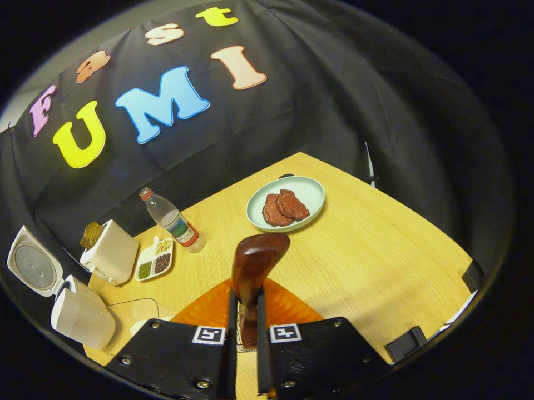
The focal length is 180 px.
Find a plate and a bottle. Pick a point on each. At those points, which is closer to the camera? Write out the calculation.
Plate: pixel (303, 185), depth ≈ 45.8 cm
Bottle: pixel (166, 214), depth ≈ 37.9 cm
Depths: 37.9 < 45.8
Answer: bottle
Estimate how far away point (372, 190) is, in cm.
34.5
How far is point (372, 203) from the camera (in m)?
0.319
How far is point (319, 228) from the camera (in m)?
0.344
